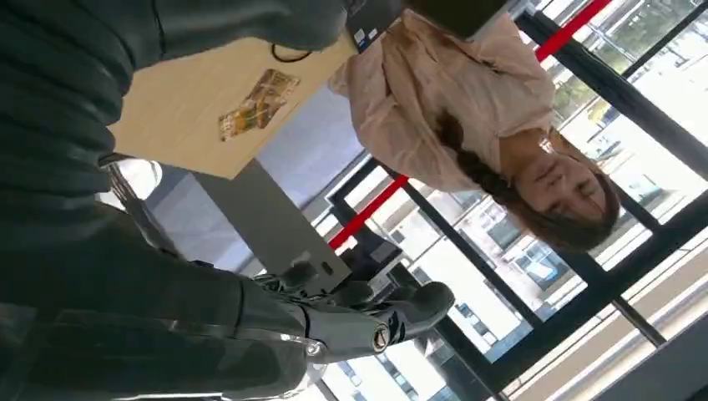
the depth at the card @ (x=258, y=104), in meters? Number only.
0.539

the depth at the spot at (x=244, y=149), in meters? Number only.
0.604

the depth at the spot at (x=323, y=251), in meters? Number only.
1.096

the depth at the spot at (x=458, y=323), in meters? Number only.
3.250

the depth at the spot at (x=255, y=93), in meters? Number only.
0.516

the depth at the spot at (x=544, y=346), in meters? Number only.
2.940

